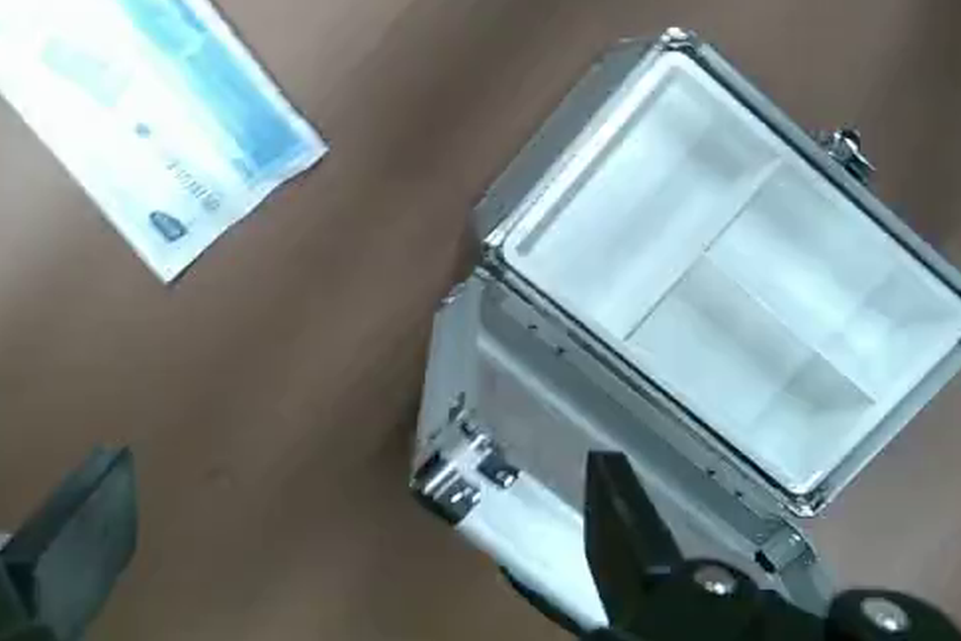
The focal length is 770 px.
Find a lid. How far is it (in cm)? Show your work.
Position in the image: (671, 212)
Edge pixels: (635, 377), (831, 159)
Span in pixels = √((831 - 635)² + (377 - 159)²) = 293 px
Real span ≈ 15.7 cm
Depth = focal length · real span / span in pixels = 770 · 15.7 / 293 = 41.3 cm
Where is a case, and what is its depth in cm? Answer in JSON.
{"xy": [693, 295], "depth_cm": 45.4}
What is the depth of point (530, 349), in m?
0.411
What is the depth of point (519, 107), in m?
0.514
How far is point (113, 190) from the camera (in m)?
0.514
